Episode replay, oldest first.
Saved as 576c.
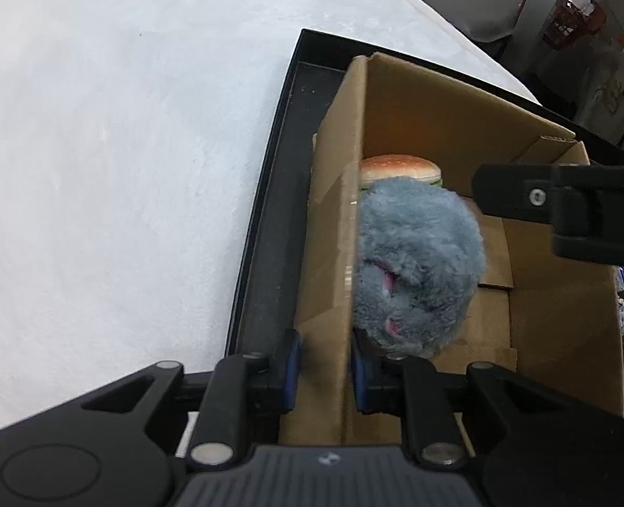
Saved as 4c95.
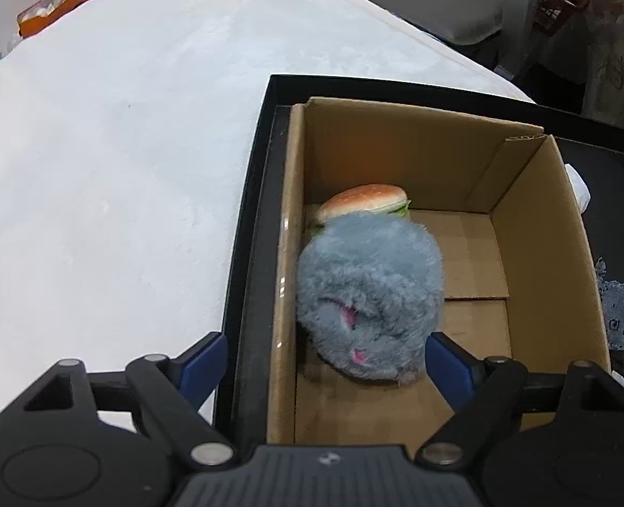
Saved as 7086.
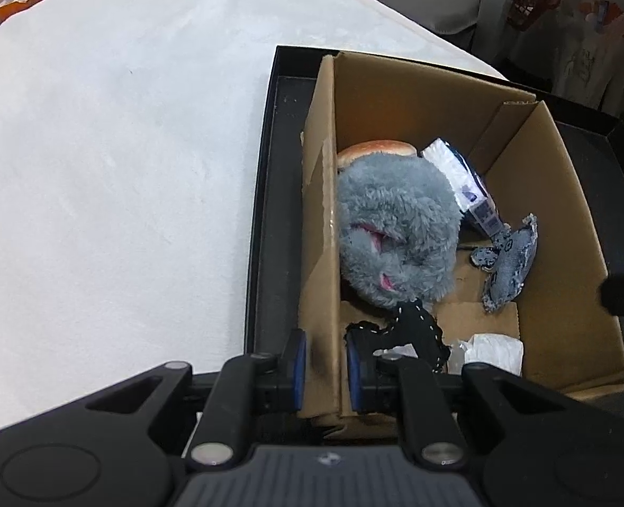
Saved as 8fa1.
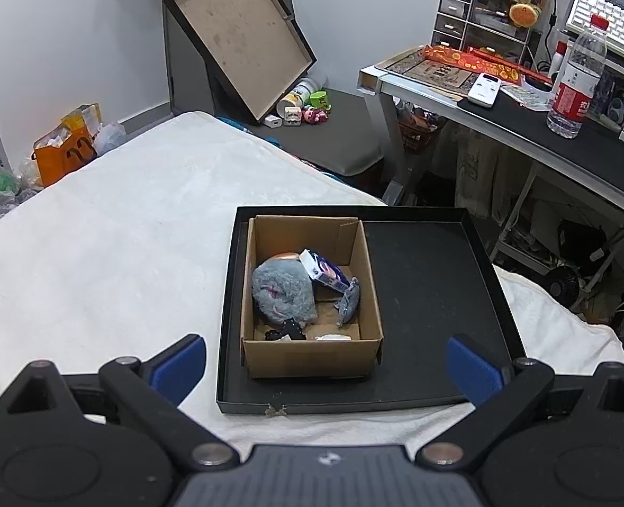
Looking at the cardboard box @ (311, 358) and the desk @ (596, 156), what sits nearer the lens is the cardboard box.
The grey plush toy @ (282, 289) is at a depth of 490 mm.
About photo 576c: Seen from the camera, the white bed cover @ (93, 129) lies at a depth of 243 mm.
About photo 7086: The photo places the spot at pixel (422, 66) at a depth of 217 mm.
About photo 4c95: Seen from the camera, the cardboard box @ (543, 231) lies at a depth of 206 mm.
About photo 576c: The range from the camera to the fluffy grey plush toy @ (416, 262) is 167 mm.
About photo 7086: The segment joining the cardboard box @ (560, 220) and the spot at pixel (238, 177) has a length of 222 mm.
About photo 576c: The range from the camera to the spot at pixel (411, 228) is 161 mm.
